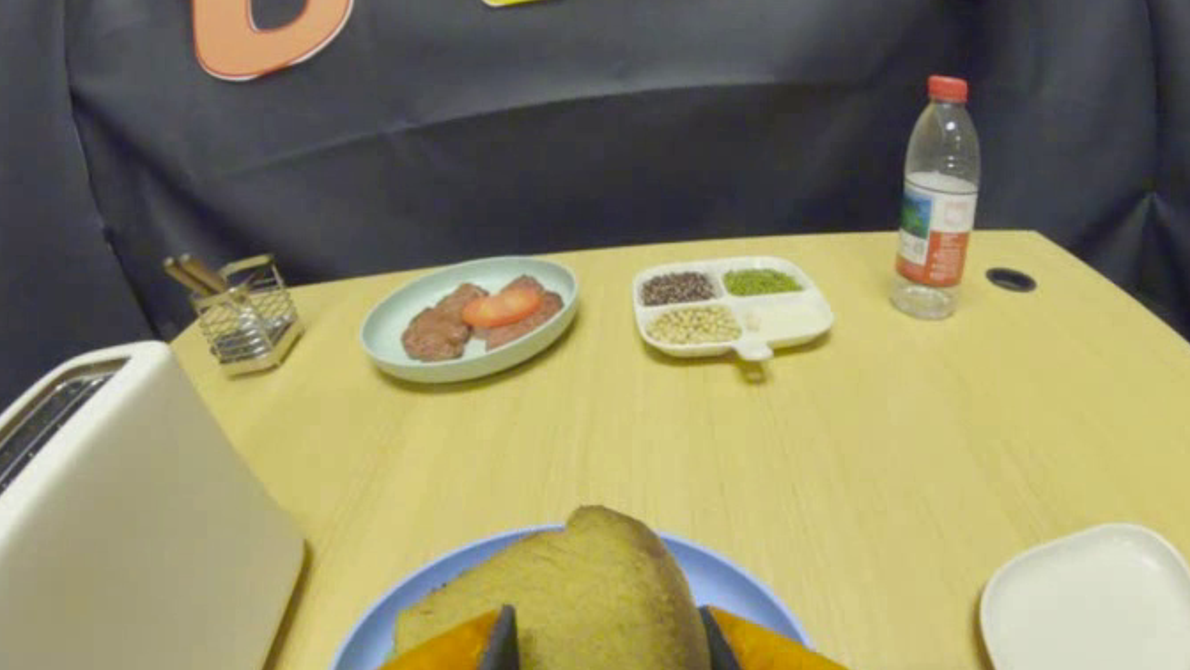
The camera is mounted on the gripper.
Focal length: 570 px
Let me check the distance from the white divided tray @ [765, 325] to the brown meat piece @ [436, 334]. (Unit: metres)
0.279
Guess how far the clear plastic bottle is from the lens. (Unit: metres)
0.375
